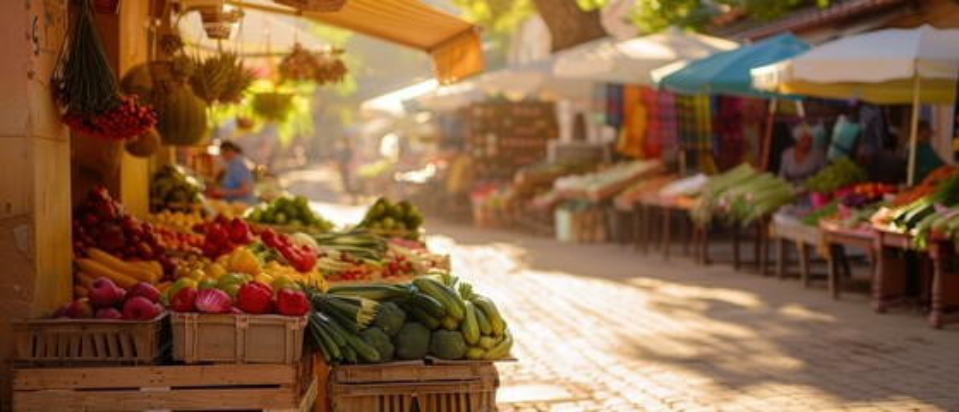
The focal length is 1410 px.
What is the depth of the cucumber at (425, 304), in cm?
703.5
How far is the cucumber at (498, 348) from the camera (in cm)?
695.1
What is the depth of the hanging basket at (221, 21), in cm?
951.6
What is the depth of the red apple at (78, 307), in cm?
674.2
